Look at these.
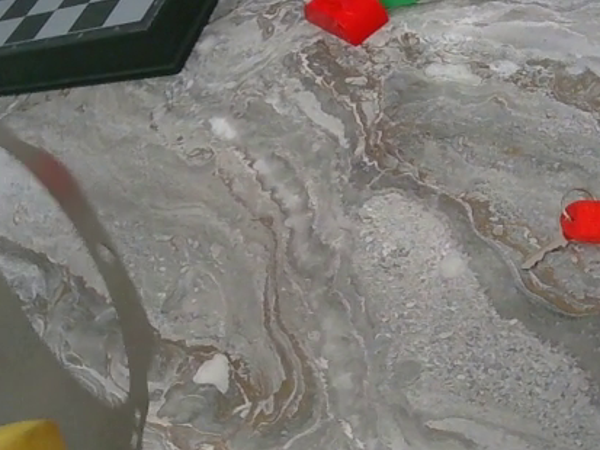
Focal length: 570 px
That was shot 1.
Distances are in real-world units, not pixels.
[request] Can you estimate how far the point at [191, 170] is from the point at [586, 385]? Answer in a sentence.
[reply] The point at [586, 385] and the point at [191, 170] sit about 26.9 centimeters from each other.
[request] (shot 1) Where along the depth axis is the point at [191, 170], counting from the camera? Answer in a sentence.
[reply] The distance between the lens and the point at [191, 170] is 38.2 centimeters.
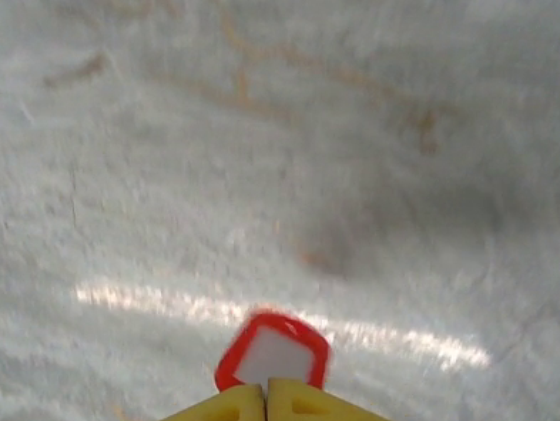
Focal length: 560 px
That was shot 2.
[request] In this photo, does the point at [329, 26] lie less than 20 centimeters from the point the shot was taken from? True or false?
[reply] True
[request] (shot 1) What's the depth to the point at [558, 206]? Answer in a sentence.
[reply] The depth of the point at [558, 206] is 26.0 centimeters.
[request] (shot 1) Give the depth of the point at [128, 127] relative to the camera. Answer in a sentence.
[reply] The distance from the camera to the point at [128, 127] is 44.3 centimeters.
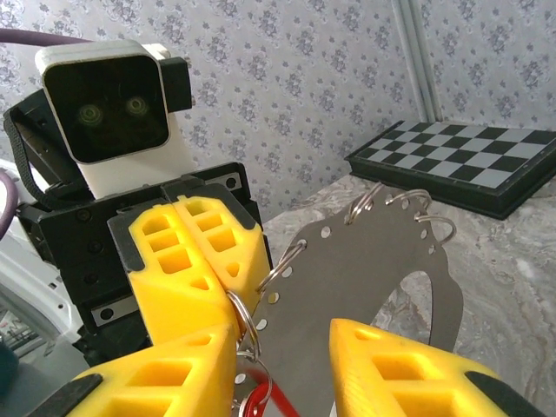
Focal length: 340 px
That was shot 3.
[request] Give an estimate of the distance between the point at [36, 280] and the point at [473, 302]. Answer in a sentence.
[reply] The distance separating the point at [36, 280] and the point at [473, 302] is roughly 51.5 centimeters.
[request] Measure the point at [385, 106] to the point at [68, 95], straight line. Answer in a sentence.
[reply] The point at [385, 106] and the point at [68, 95] sit about 79.6 centimeters from each other.
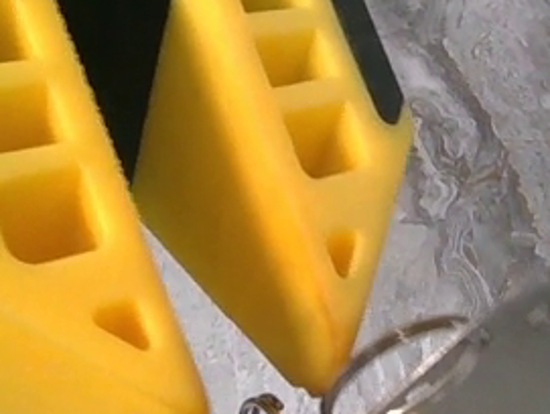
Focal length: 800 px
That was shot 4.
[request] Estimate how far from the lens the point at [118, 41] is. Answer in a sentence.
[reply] Looking through the camera, the point at [118, 41] is about 13.3 centimeters away.
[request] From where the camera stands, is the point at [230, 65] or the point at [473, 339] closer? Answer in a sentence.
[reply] Out of the point at [230, 65] and the point at [473, 339], closest to the camera is the point at [230, 65].
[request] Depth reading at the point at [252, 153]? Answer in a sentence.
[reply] In this image, the depth of the point at [252, 153] is roughly 10.2 centimeters.
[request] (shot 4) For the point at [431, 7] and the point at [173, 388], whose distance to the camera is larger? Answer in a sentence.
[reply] Between the point at [173, 388] and the point at [431, 7], the one that lies farther from the camera is the point at [431, 7].
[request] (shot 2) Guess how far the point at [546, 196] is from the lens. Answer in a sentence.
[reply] The point at [546, 196] lies at roughly 14.5 centimeters from the camera.
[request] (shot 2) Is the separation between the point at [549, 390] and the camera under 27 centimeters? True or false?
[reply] True
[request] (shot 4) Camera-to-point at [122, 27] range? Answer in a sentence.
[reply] The distance between the camera and the point at [122, 27] comes out to 13.1 centimeters.
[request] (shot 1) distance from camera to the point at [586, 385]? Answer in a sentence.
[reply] The z-distance from the camera to the point at [586, 385] is 21.2 centimeters.
